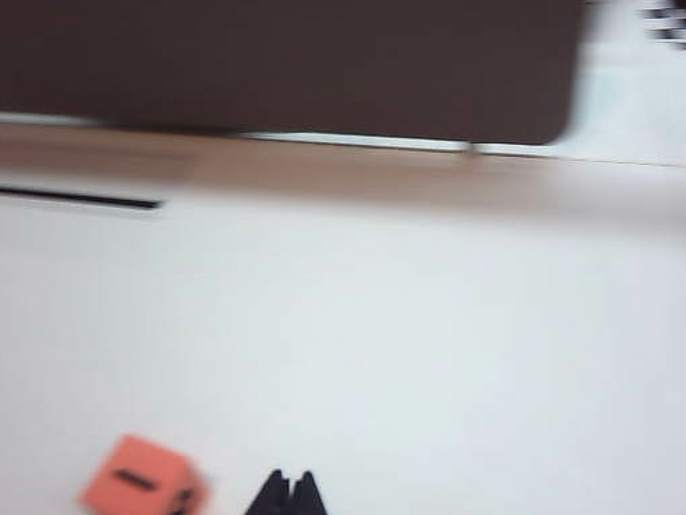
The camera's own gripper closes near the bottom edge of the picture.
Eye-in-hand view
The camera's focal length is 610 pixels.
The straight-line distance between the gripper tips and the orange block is 12.4 inches.
